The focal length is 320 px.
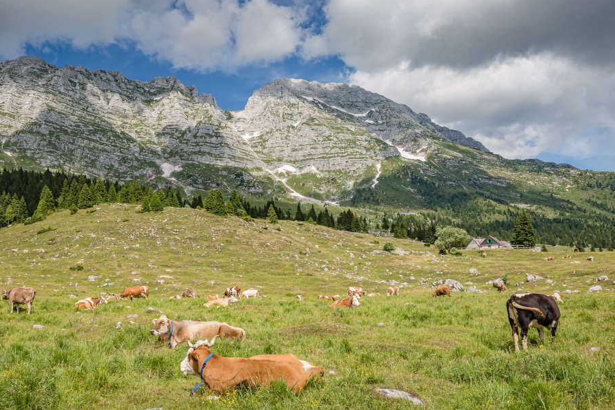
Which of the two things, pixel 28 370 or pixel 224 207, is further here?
pixel 224 207

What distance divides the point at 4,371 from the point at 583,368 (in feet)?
43.6

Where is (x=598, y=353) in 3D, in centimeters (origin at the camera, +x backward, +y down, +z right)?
(-968, 423, 798)

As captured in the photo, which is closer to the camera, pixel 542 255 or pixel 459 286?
pixel 459 286

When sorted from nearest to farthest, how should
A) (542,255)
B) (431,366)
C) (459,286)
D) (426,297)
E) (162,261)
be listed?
1. (431,366)
2. (426,297)
3. (459,286)
4. (162,261)
5. (542,255)

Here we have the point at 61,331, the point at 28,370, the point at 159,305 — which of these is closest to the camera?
the point at 28,370

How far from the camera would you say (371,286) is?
44094 millimetres

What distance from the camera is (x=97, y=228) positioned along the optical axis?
54171 mm

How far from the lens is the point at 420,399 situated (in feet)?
22.4

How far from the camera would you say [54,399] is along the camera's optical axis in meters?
5.57

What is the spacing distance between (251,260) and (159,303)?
3166cm

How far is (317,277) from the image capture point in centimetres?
4759

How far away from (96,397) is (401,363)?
7.82 m

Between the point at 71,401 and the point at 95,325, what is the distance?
9.57m

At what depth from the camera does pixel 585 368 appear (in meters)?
7.79

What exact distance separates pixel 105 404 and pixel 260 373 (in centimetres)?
334

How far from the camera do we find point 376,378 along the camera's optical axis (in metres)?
7.74

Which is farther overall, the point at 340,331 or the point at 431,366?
the point at 340,331

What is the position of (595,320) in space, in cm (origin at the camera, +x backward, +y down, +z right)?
(-1469, 498, 1192)

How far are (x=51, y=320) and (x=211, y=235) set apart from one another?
46249 mm

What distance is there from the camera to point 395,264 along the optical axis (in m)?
61.9

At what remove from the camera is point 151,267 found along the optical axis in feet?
132

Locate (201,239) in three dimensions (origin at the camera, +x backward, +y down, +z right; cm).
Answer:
(-5667, 678, -1985)
